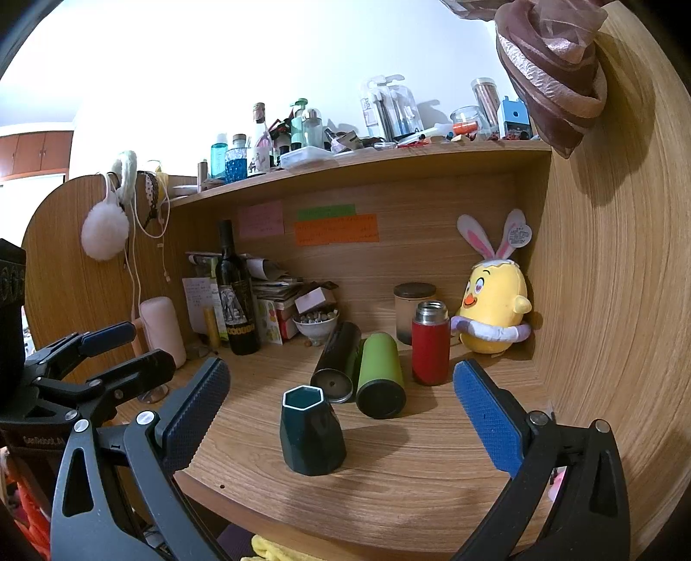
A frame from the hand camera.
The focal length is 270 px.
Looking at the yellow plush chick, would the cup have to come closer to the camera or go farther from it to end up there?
farther
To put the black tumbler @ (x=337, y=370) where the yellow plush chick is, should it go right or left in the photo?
right
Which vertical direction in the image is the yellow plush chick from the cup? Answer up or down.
up
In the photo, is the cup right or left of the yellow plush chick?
left
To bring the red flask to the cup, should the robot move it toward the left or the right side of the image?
left
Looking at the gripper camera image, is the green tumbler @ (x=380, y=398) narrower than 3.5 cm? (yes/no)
no
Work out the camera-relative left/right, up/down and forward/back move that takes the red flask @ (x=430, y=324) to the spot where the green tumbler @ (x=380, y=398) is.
7.8 cm left; 9.0 cm down; 4.5 cm back
